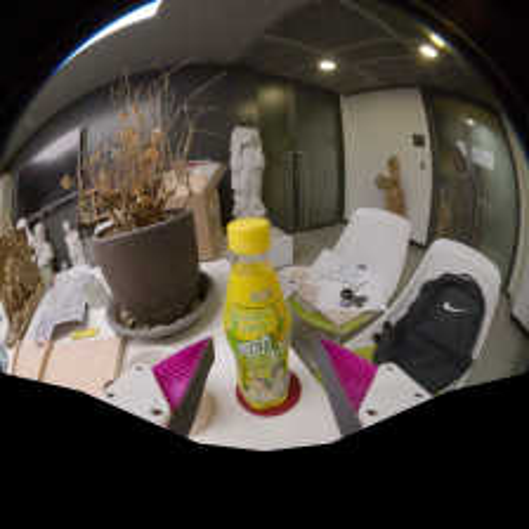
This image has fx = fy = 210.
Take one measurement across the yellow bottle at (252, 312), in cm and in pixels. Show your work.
Physical size ≈ 5.3 cm
Opposite edges: (225, 312), (289, 312)
Size in pixels = 289 − 225 = 64 px
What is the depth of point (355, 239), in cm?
107.6
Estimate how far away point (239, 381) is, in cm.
20.5
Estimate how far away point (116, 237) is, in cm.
25.8
